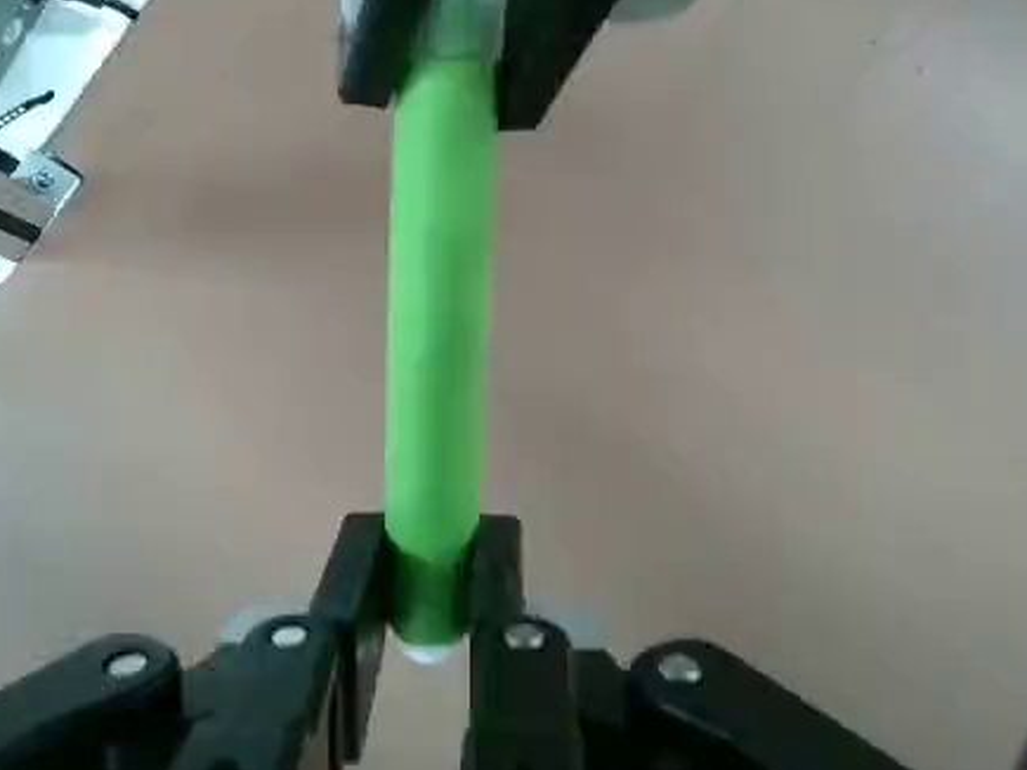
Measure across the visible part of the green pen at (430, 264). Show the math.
Real span ≈ 1.4 cm
Edges: (388, 262), (490, 267)
Apparent span = √((490 − 388)² + (267 − 262)²) = 102 px
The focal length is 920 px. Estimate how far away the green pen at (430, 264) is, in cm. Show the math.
Distance = focal length × real span / apparent span = 920 × 1.4 / 102 = 12.6 cm
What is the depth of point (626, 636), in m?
0.444
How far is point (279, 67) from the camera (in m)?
0.537
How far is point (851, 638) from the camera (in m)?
0.432
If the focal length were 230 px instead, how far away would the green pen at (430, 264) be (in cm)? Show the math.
Distance = focal length × real span / apparent span = 230 × 1.4 / 102 = 3.2 cm
